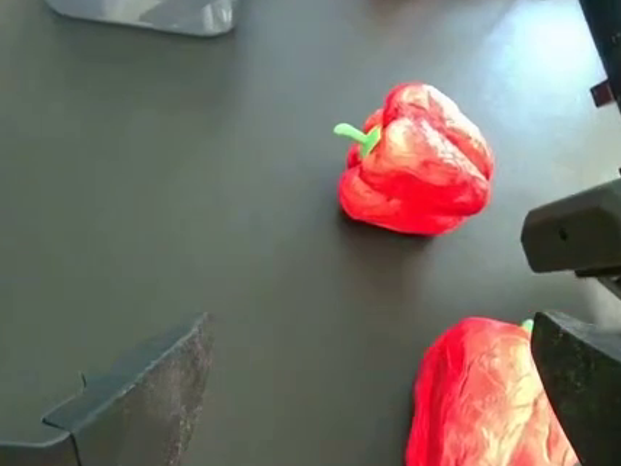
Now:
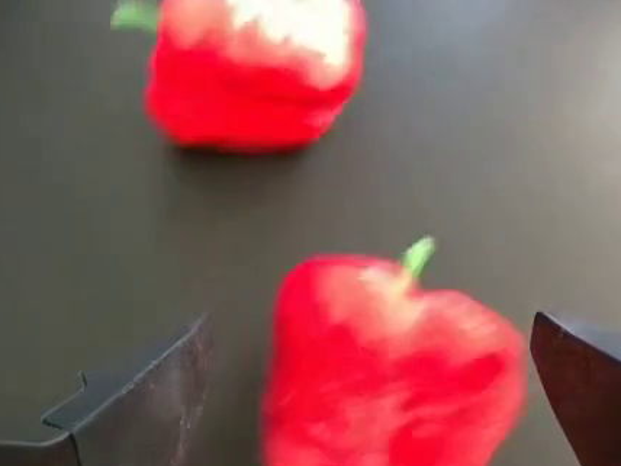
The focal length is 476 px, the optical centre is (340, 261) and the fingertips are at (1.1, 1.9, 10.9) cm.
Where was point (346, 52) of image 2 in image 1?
[483, 187]
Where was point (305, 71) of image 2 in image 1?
[458, 193]
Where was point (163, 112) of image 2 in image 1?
[352, 194]
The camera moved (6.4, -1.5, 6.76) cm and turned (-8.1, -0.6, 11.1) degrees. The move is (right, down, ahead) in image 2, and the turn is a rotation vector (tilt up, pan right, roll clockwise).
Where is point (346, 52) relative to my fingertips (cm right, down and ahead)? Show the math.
In image 1: (483, 187)
Lens distortion: small
With the camera's turn undone = (483, 187) rotated by (8.1, 0.6, -11.1) degrees = (470, 88)
Parallax in x = 470 - 346 = 124 px
Pixels from centre = 470 - 340 = 130 px
Depth = (focal length * move right - pixels from centre * move ahead) / parallax = (476 * 6.4 - 130 * 6.76) / 124 = (3046.4 - 878.8) / 124 = 2167.6 / 124 = 17.5 cm
Right of the camera = (x - centre x) * depth / focal length = (346 - 340) * 17.5 / 476 = 0.2 cm
Down from the camera = (y - centre y) * depth / focal length = (52 - 261) * 17.5 / 476 = -7.7 cm
From the fingertips = (right, down, depth) - fingertips = (0.2, -7.7, 17.5) - (1.1, 1.9, 10.9) = (-0.9, -9.6, 6.6) cm
If I closed now, would that point be between the fingertips? no
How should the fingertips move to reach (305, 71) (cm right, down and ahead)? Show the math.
In image 1: (458, 193)
Lens distortion: small
With the camera's turn undone = (458, 193) rotated by (8.1, 0.6, -11.1) degrees = (445, 99)
Parallax in x = 445 - 305 = 140 px
Pixels from centre = 445 - 340 = 105 px
Depth = (focal length * move right - pixels from centre * move ahead) / parallax = (476 * 6.4 - 105 * 6.76) / 140 = (3046.4 - 709.8) / 140 = 2336.6 / 140 = 16.7 cm
Right of the camera = (x - centre x) * depth / focal length = (305 - 340) * 16.7 / 476 = -1.2 cm
Down from the camera = (y - centre y) * depth / focal length = (71 - 261) * 16.7 / 476 = -6.7 cm
From the fingertips = (right, down, depth) - fingertips = (-1.2, -6.7, 16.7) - (1.1, 1.9, 10.9) = (-2.3, -8.6, 5.8) cm
If I closed now, would that point be between the fingertips? no
